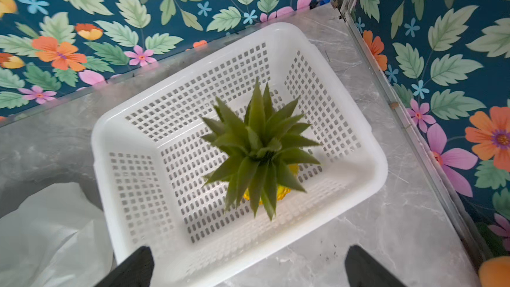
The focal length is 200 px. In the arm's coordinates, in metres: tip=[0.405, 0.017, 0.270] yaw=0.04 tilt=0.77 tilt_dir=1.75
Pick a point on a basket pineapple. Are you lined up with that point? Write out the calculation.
Basket pineapple: at (261, 150)
Spot straight below the gripper: (263, 226)
Offset right in the image ≈ 0.007 m
Offset up in the image ≈ 0.065 m
Image right, in the arm's axes = (cos(yaw), sin(yaw)) = (cos(0.04), sin(0.04)) = (0.999, 0.040)
Image up, in the arm's axes = (-sin(yaw), cos(yaw)) = (-0.040, 0.999)
Move = offset right × image right + offset up × image up = 0.007 × (0.999, 0.040) + 0.065 × (-0.040, 0.999) = (0.004, 0.065) m
Target = tip + move = (0.405, 0.017) + (0.004, 0.065) = (0.409, 0.082) m
Length of the move = √(0.004² + 0.065²) = 0.065 m
Lined up (within 0.02 m)? 0.065 ≥ 0.02, so no
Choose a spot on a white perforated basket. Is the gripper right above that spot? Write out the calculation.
White perforated basket: at (136, 180)
Spot straight below the gripper: (263, 226)
Offset right in the image ≈ -0.202 m
Offset up in the image ≈ 0.060 m
Image right, in the arm's axes = (cos(yaw), sin(yaw)) = (cos(0.04), sin(0.04)) = (0.999, 0.040)
Image up, in the arm's axes = (-sin(yaw), cos(yaw)) = (-0.040, 0.999)
Move = offset right × image right + offset up × image up = -0.202 × (0.999, 0.040) + 0.060 × (-0.040, 0.999) = (-0.204, 0.052) m
Target = tip + move = (0.405, 0.017) + (-0.204, 0.052) = (0.201, 0.069) m
Length of the move = √((-0.204)² + 0.052²) = 0.211 m
Lined up (within 0.02 m)? 0.211 ≥ 0.02, so no
